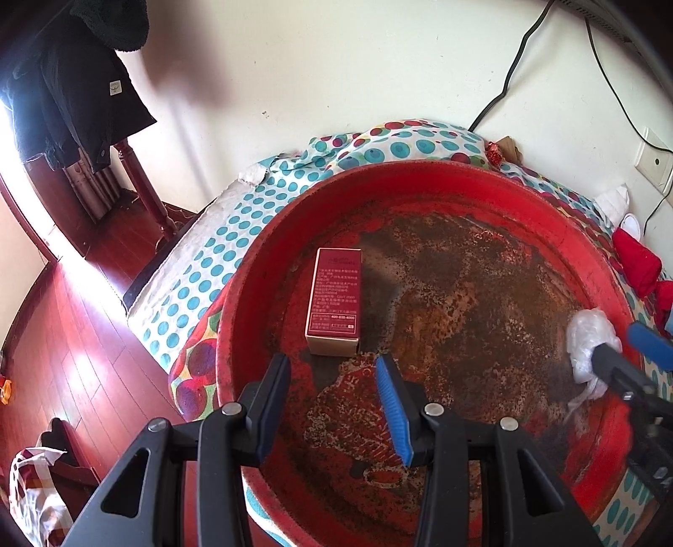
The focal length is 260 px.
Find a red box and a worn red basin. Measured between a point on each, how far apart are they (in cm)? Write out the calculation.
Red box: at (335, 307), depth: about 14.4 cm
Worn red basin: at (421, 185), depth: about 23.8 cm
Offset across the image: about 14.7 cm
Depth offset = 23.8 - 14.4 = 9.4 cm
Distance = sqrt(offset across the image^2 + depth offset^2) = sqrt(14.7^2 + 9.4^2) = 17.4 cm
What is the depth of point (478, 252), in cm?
20.2
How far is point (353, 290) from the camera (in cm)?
15.0
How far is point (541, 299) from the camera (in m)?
0.169
